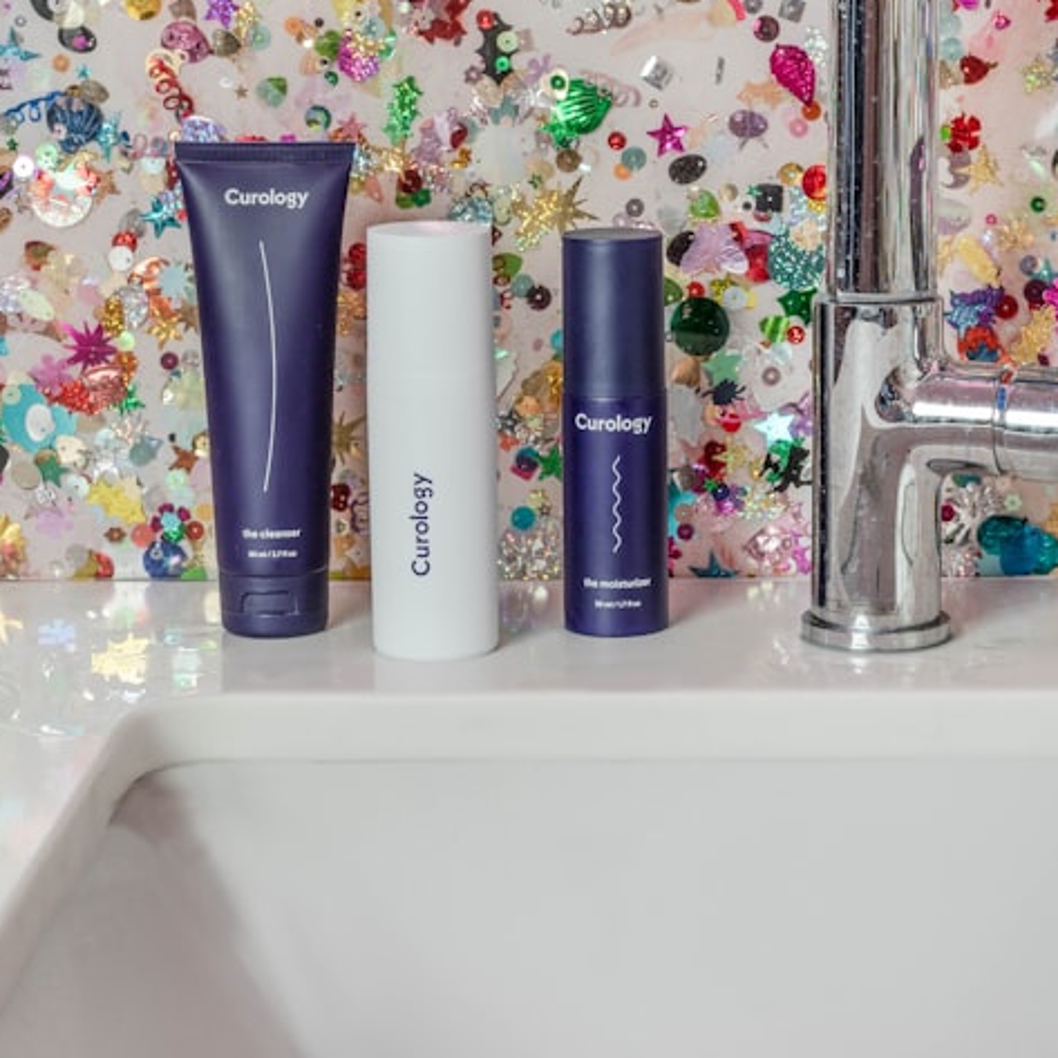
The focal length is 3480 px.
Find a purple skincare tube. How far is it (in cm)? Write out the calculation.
Position in the image: (267, 365)
Edges: (262, 142), (276, 634)
Size in the image = √((276 − 262)² + (634 − 142)²) = 492 px
Physical size ≈ 14.9 cm
Depth = focal length × physical size ÷ size in the image = 3480 × 14.9 ÷ 492 = 105.4 cm
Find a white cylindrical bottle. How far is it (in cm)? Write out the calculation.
Position in the image: (432, 437)
Edges: (428, 222), (437, 656)
Size in the image = √((437 − 428)² + (656 − 222)²) = 434 px
Physical size ≈ 12.9 cm
Depth = focal length × physical size ÷ size in the image = 3480 × 12.9 ÷ 434 = 103.4 cm
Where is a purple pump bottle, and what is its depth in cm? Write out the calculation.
Position in the image: (613, 432)
Edges: (613, 227), (618, 634)
Size in the image = √((618 − 613)² + (634 − 227)²) = 407 px
Physical size ≈ 12.2 cm
Depth = focal length × physical size ÷ size in the image = 3480 × 12.2 ÷ 407 = 104.3 cm
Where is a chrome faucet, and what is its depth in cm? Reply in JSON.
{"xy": [895, 229], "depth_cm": 104.1}
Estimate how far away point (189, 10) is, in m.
1.102
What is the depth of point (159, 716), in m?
1.003
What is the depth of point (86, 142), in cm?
110.9
